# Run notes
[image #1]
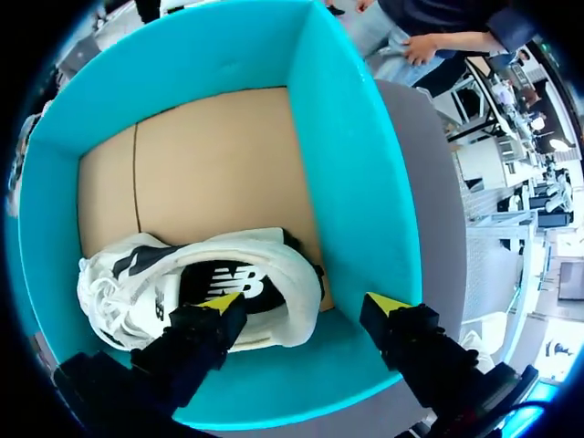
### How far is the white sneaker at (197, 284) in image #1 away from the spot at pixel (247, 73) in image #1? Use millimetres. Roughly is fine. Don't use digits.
two hundred twenty-three millimetres

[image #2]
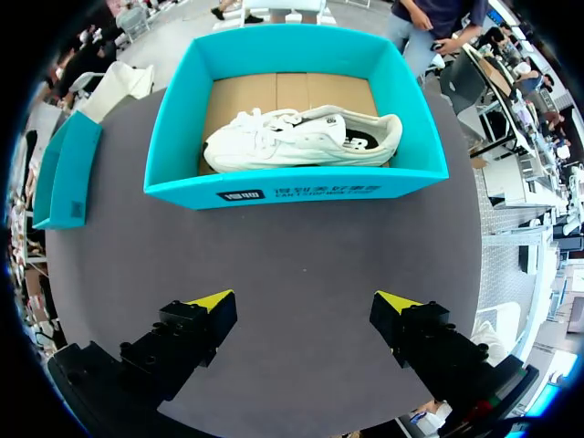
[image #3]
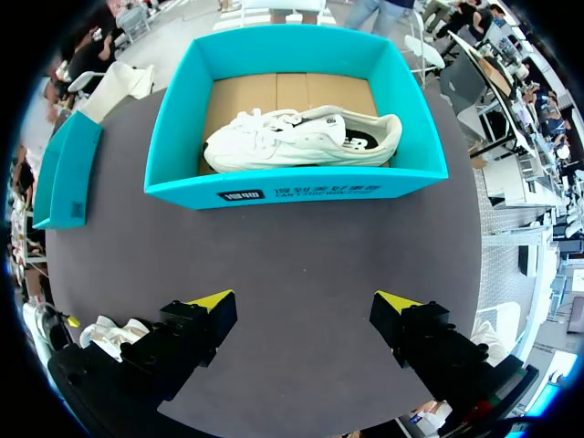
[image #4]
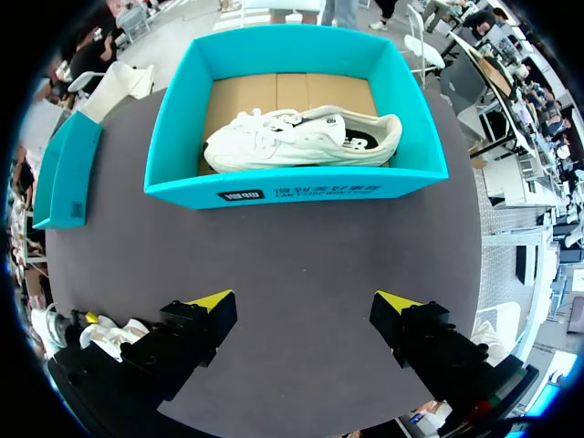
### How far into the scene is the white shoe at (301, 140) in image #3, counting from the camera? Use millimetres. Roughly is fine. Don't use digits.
two hundred eleven millimetres

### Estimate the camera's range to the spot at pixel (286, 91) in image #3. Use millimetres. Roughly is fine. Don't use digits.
three hundred twenty millimetres

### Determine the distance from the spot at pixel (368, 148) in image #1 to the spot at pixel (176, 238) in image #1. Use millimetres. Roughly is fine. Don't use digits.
one hundred ninety-nine millimetres

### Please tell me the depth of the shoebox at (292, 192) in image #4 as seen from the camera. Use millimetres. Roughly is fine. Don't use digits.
two hundred thirty-nine millimetres

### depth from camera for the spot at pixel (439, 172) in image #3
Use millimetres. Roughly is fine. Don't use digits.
one hundred ninety-six millimetres

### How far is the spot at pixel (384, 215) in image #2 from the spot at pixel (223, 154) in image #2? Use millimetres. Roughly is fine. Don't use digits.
two hundred eighty-four millimetres

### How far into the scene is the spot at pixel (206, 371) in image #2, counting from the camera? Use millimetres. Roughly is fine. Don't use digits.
two hundred seventy millimetres

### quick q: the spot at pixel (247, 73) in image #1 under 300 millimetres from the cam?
yes

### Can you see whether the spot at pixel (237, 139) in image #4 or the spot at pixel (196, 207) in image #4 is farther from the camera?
the spot at pixel (196, 207) in image #4

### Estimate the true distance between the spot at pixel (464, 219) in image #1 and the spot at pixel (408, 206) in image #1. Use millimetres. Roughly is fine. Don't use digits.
three hundred forty-eight millimetres

